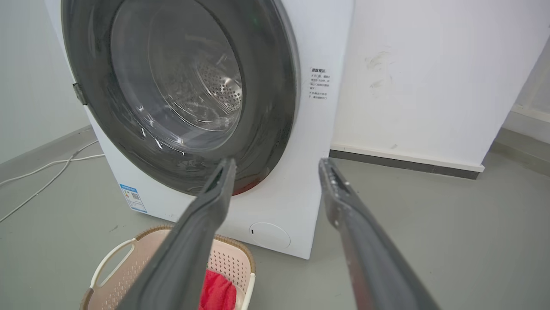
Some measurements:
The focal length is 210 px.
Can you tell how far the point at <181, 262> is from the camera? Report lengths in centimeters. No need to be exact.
6 centimeters
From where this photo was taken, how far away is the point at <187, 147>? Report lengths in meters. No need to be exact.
0.49 meters
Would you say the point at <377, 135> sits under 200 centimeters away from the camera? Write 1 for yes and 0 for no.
1
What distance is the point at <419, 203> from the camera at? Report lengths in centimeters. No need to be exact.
83 centimeters
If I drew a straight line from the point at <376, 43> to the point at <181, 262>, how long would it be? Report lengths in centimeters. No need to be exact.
100 centimeters
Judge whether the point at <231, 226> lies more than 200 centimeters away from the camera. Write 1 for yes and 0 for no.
0
